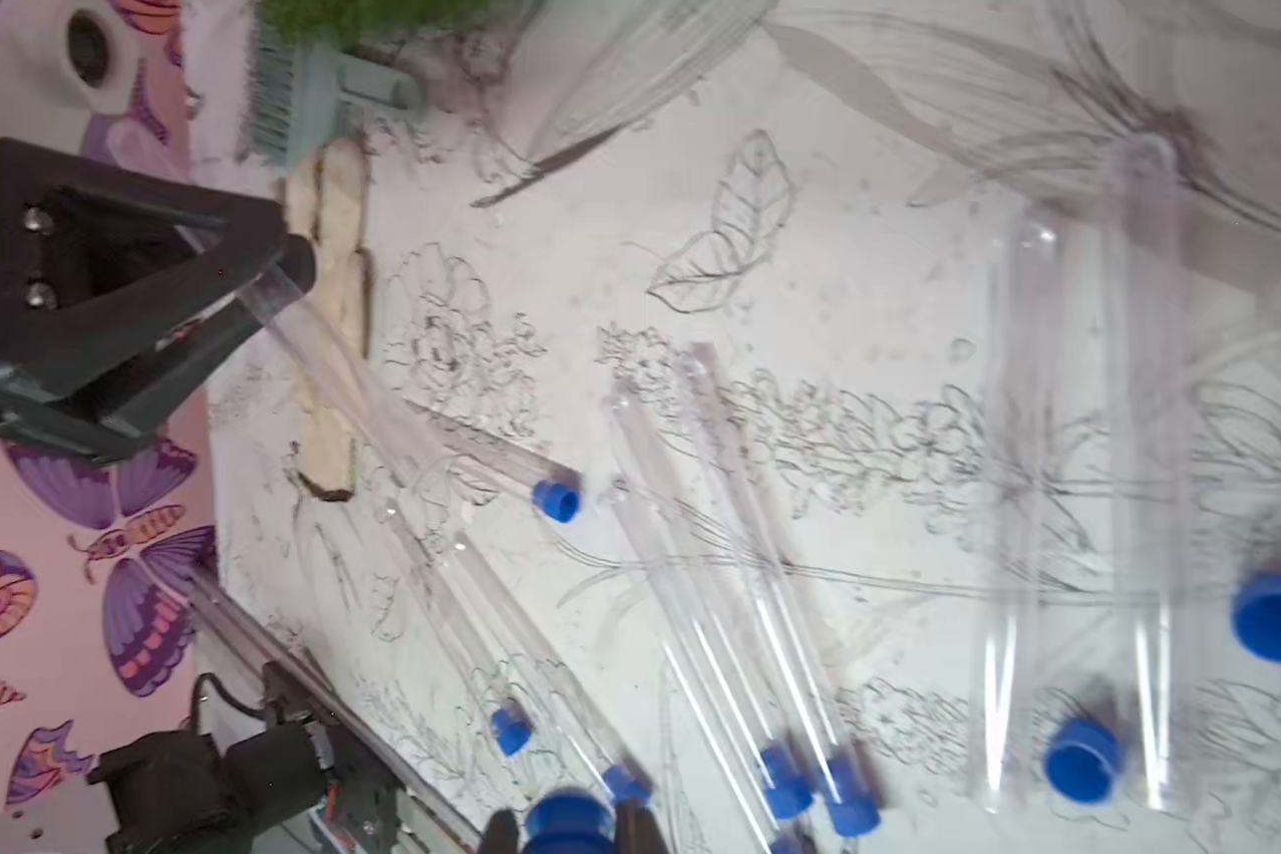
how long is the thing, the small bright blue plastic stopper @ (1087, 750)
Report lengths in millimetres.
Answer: 19 mm
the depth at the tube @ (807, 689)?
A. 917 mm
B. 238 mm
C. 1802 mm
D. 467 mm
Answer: B
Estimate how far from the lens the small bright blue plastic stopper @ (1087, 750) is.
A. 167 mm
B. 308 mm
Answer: A
